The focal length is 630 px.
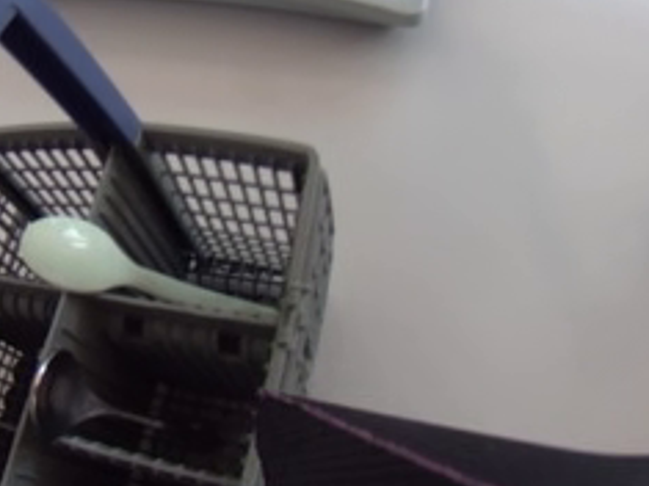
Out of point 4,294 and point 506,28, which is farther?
point 506,28

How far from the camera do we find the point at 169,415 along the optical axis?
28.2 centimetres

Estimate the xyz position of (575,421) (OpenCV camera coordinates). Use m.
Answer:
(0.127, 0.081, 0.279)

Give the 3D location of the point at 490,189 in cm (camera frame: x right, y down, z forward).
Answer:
(9.1, -2.8, 33.1)

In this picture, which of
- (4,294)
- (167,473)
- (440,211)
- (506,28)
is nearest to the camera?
(167,473)

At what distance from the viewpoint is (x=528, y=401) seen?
11.20 inches

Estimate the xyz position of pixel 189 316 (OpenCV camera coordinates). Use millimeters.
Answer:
(-44, 24, 199)

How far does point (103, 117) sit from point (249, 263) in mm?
118

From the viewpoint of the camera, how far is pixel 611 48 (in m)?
0.366

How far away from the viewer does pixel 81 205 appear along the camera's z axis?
263mm

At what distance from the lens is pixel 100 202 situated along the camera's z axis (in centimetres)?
20.4

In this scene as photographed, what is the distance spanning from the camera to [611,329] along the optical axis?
0.970 feet

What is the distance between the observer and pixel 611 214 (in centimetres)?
32.1

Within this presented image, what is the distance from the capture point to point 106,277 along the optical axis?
0.646 feet

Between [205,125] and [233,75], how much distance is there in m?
0.039

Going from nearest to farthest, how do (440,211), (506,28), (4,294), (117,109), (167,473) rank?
(167,473) → (117,109) → (4,294) → (440,211) → (506,28)

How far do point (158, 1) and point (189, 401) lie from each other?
0.279 metres

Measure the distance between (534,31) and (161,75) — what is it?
24.4cm

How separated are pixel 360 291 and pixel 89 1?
29.3cm

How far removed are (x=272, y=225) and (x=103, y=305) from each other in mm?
81

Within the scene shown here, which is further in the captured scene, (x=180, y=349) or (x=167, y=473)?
(x=180, y=349)

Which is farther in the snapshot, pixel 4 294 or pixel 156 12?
pixel 156 12

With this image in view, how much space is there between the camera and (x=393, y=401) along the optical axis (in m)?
0.288
